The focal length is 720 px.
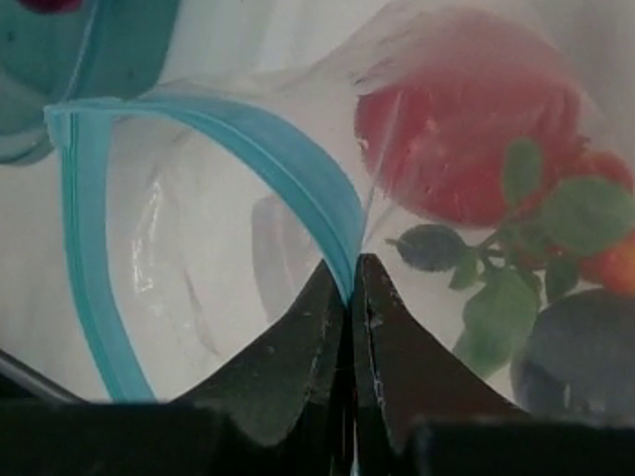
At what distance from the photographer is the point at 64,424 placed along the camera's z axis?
0.035 metres

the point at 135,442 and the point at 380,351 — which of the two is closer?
the point at 135,442

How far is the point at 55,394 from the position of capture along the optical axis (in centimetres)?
49.6

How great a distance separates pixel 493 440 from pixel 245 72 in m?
0.388

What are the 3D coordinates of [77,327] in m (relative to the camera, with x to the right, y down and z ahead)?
(-0.156, 0.057, 0.486)

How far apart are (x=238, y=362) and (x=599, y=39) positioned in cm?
26.6

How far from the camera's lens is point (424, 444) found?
3.7cm

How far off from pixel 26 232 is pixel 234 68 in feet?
0.683

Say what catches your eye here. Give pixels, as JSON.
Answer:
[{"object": "zip-top bag", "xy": [201, 247]}]

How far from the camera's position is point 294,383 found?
8.4cm

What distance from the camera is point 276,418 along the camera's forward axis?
0.234 feet

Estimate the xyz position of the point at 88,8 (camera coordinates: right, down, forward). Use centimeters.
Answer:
(-11.5, -11.5, 35.7)

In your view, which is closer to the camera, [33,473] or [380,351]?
[33,473]

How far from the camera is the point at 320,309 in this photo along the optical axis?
0.366ft

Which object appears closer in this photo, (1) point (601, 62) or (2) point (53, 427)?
(2) point (53, 427)

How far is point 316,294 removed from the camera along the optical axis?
11.9 centimetres

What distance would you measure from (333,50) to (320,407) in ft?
1.041

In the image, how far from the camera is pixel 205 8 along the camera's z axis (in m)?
0.419
